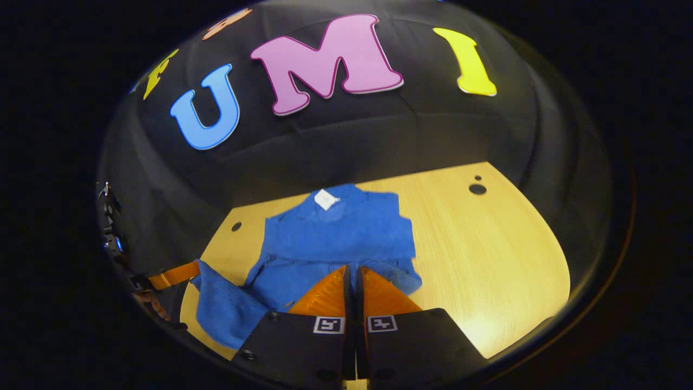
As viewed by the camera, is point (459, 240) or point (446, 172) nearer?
point (459, 240)

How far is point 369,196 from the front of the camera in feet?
1.553

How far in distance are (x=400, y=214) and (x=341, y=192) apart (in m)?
0.203

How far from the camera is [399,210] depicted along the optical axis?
427 mm

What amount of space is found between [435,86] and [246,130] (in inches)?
21.59

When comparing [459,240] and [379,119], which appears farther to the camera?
[379,119]

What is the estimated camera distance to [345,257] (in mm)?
329

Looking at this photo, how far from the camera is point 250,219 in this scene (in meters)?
0.577

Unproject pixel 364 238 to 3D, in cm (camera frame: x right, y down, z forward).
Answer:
(3.5, 9.4, 36.0)

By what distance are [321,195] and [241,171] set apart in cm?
31.2

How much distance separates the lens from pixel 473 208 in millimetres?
348

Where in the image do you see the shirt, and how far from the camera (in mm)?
(335, 238), 382 mm

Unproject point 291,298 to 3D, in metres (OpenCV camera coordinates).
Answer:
(-0.111, 0.219, 0.271)

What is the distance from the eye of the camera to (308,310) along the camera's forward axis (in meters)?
0.076

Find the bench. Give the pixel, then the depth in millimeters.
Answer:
[487,254], 244 millimeters

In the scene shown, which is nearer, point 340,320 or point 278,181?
point 340,320

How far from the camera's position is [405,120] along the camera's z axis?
0.404 m

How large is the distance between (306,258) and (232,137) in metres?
0.463

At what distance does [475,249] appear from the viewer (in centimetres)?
26.6
